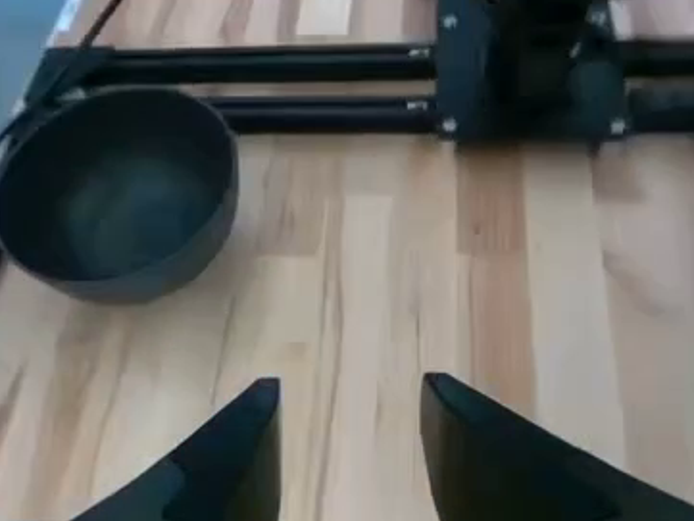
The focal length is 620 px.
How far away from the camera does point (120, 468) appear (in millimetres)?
337

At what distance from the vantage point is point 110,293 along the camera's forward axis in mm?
334

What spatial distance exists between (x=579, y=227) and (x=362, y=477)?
0.686ft

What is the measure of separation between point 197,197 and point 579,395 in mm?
261

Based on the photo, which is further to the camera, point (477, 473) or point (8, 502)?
point (8, 502)

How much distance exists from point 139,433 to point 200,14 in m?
0.371

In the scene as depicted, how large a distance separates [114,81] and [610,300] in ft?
1.320

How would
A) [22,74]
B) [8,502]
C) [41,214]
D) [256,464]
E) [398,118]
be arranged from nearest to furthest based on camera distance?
1. [256,464]
2. [8,502]
3. [41,214]
4. [398,118]
5. [22,74]

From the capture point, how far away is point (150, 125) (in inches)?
16.03

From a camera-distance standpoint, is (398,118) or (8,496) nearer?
(8,496)

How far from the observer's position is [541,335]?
1.215ft

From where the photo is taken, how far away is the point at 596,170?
0.432 m

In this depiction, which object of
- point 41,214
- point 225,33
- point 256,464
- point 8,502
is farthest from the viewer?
point 225,33

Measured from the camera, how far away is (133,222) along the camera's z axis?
0.408m

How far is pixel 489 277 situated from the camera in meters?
0.393

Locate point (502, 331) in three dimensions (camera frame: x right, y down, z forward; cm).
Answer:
(9.0, 4.2, 37.3)

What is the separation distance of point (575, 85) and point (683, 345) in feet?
0.598

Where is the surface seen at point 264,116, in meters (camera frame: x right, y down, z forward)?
(-0.062, -0.106, 0.460)

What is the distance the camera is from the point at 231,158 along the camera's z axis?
0.364m

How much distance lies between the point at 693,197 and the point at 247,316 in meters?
0.293

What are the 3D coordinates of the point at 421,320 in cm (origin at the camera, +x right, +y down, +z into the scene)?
(4.4, 3.6, 38.0)

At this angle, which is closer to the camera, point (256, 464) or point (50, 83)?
point (256, 464)

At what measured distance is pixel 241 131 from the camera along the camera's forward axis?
18.49 inches
